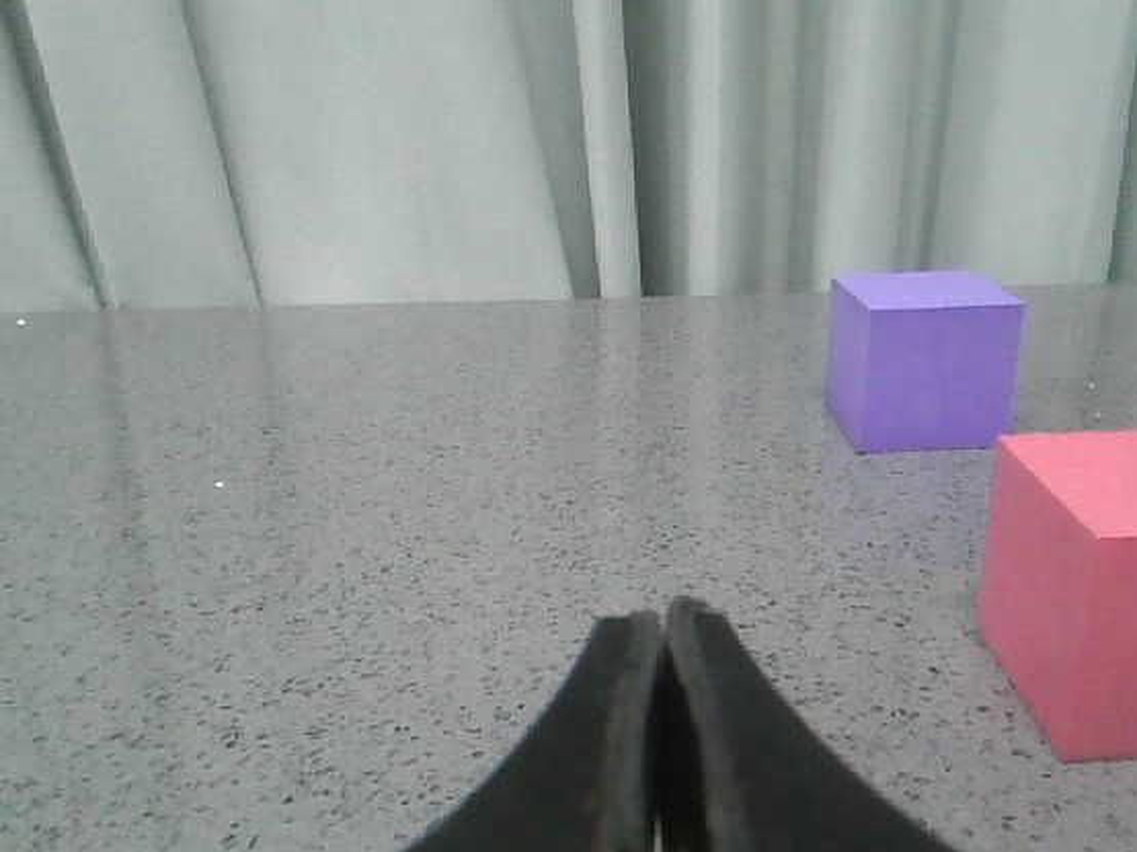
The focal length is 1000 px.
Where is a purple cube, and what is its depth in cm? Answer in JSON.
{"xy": [924, 339], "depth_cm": 38.6}
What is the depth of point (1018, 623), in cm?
25.4
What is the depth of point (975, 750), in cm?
23.7
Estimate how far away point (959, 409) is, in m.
0.40
